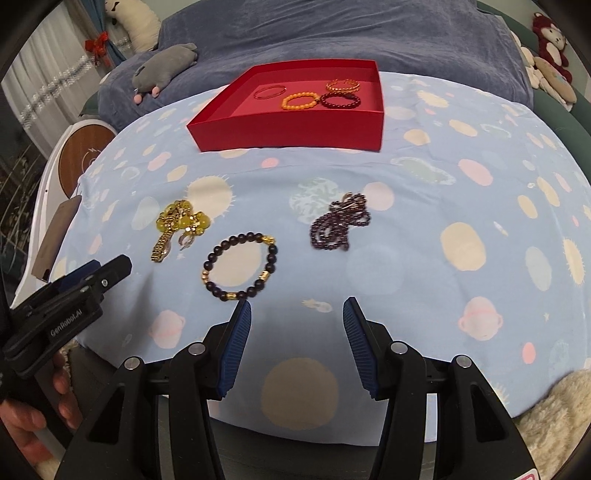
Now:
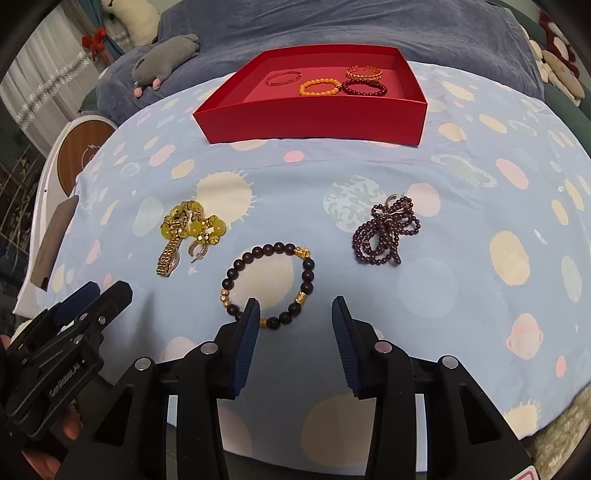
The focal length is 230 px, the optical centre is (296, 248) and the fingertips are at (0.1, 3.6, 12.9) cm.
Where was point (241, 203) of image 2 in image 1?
[223, 202]
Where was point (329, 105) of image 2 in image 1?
[303, 118]
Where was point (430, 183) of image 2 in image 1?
[385, 182]
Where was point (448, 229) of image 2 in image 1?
[400, 221]
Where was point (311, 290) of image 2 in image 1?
[273, 270]
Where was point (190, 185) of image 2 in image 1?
[182, 187]
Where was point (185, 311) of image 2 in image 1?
[173, 289]
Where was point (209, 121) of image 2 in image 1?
[201, 132]
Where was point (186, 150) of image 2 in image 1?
[180, 157]
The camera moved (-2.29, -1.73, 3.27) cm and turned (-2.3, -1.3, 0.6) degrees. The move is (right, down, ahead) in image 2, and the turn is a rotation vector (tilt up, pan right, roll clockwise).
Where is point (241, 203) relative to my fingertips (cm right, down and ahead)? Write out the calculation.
Same point in image 1: (223, 202)
Lens distortion: too large to triangulate
Depth by eye ~ 19.3 cm
Right of the camera ~ -4.7 cm
Down from the camera ~ -4.0 cm
From the fingertips = (right, down, depth) - fingertips = (-4.7, -4.0, 19.3) - (0.1, 3.6, 12.9) = (-4.8, -7.6, 6.4) cm
Between the fingers? no
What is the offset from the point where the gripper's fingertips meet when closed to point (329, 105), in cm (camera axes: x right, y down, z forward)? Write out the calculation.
Same point in image 1: (303, 118)
Lens distortion: too large to triangulate
Depth by eye ~ 17.4 cm
Right of the camera ~ 2.9 cm
Down from the camera ~ -12.8 cm
From the fingertips = (right, down, depth) - fingertips = (2.9, -12.8, 17.4) - (0.1, 3.6, 12.9) = (2.8, -16.4, 4.5) cm
Between the fingers? no
